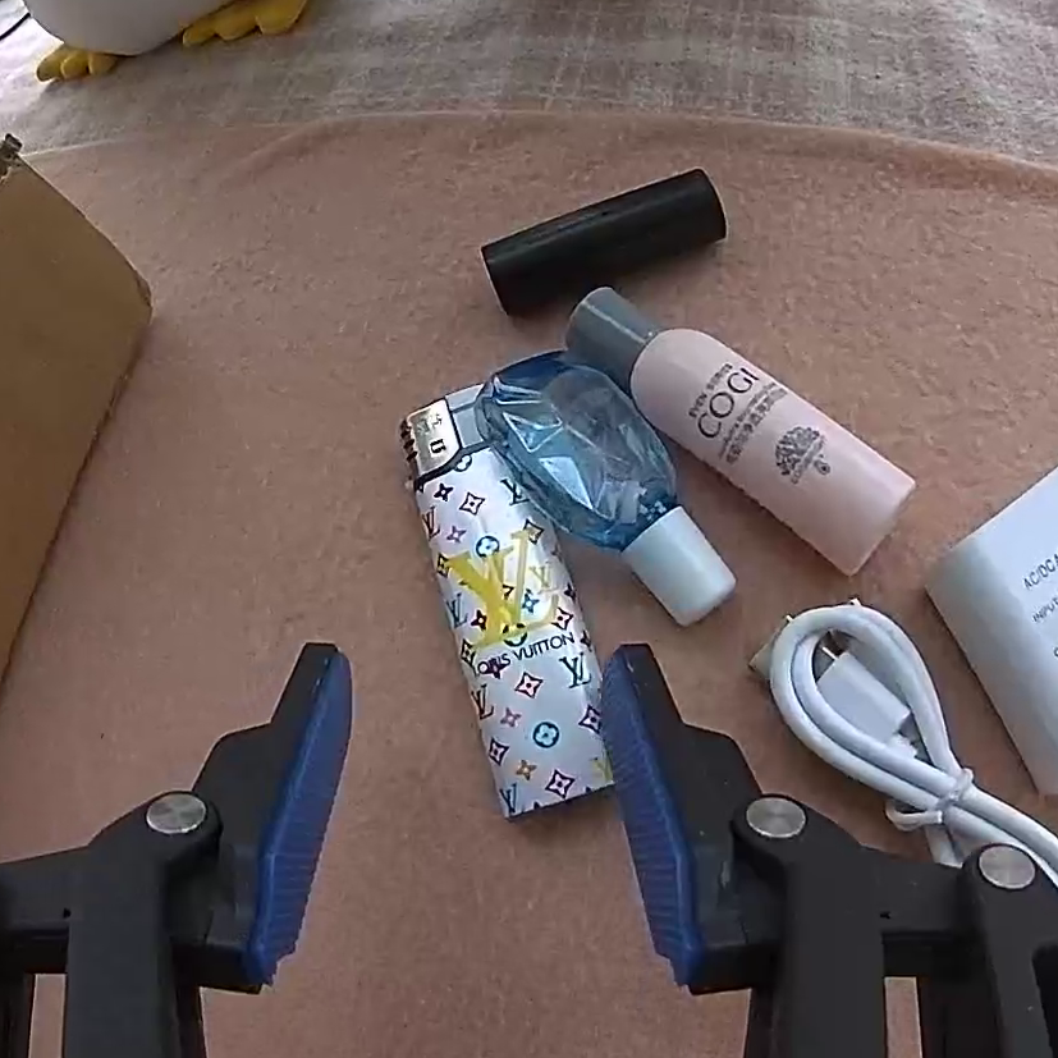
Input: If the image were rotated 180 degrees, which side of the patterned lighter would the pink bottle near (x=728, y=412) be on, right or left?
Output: left
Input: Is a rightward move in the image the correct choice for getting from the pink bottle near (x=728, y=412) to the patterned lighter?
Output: no
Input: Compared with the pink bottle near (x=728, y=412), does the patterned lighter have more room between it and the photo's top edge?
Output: yes
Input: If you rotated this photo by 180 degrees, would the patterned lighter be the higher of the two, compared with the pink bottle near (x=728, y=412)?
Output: yes
